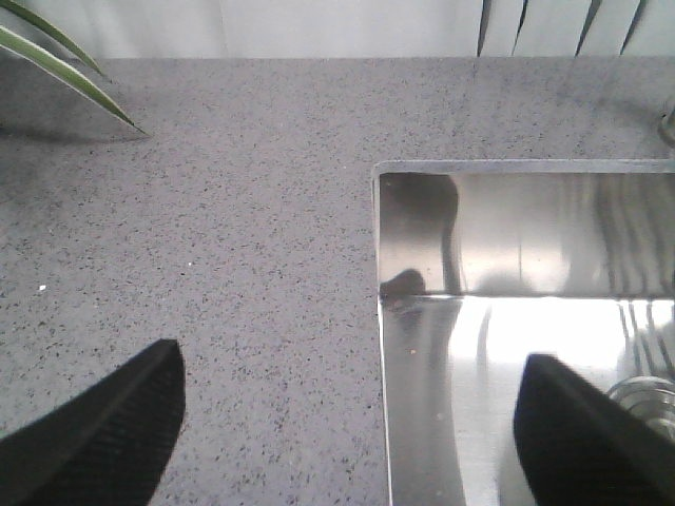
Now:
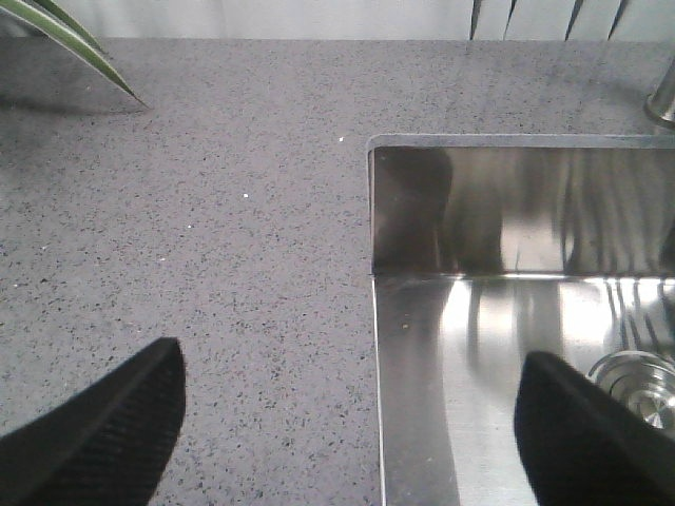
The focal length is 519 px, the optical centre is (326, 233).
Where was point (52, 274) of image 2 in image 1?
[50, 316]
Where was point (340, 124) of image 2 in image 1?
[344, 151]
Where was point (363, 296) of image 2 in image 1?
[369, 338]
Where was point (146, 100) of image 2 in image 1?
[145, 127]
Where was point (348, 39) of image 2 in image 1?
[352, 57]
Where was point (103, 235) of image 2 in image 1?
[102, 274]
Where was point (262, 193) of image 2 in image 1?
[264, 226]
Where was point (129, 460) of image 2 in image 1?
on the gripper
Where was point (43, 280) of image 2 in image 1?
[41, 324]
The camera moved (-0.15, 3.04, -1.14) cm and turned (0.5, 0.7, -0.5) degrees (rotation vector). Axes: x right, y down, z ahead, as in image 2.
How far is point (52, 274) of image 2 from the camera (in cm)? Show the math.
In image 1: (50, 316)
Lens distortion: small
With the camera's turn undone = (50, 316) rotated by (-0.5, -0.7, 0.5) degrees = (41, 319)
Parallax in y = 319 - 274 = 45 px
Pixels from centre = 319 - 233 = 86 px
Depth = (focal length · move down - pixels from centre · move ahead) / parallax = (519 · 3.04 - 86 · (-1.14)) / 45 = (1577.76 - (-98.04)) / 45 = 1675.8 / 45 = 37.2 cm
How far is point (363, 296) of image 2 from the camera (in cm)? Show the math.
In image 1: (369, 338)
Lens distortion: small
With the camera's turn undone = (369, 338) rotated by (-0.5, -0.7, 0.5) degrees = (362, 343)
Parallax in y = 343 - 296 = 47 px
Pixels from centre = 343 - 233 = 110 px
Depth = (focal length · move down - pixels from centre · move ahead) / parallax = (519 · 3.04 - 110 · (-1.14)) / 47 = (1577.76 - (-125.4)) / 47 = 1703.16 / 47 = 36.2 cm
